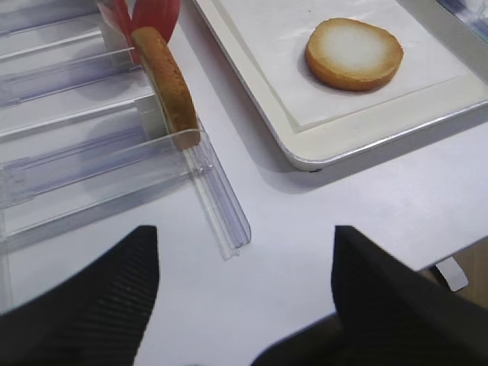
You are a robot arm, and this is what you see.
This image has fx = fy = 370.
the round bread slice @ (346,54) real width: 9.4 cm
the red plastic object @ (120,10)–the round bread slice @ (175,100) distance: 13.9 cm
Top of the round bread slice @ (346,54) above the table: 2.1 cm
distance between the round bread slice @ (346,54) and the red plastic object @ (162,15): 18.6 cm
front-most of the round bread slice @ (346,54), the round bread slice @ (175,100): the round bread slice @ (175,100)
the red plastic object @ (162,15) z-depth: 35.2 cm
